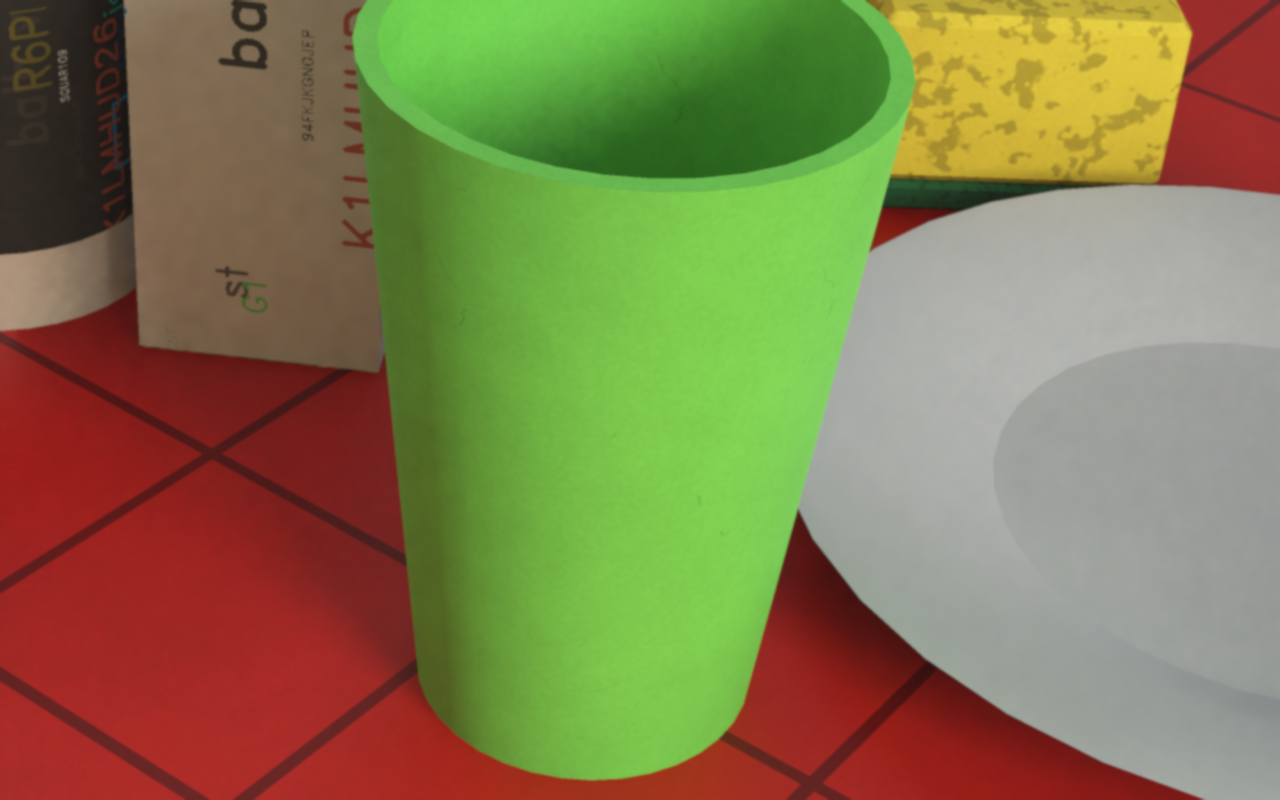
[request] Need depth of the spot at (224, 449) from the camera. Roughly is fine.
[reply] 404 millimetres
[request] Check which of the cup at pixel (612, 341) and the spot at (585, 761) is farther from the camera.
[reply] The spot at (585, 761)
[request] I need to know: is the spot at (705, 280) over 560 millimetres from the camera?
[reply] No
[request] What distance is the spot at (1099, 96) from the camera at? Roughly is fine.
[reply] 469 millimetres
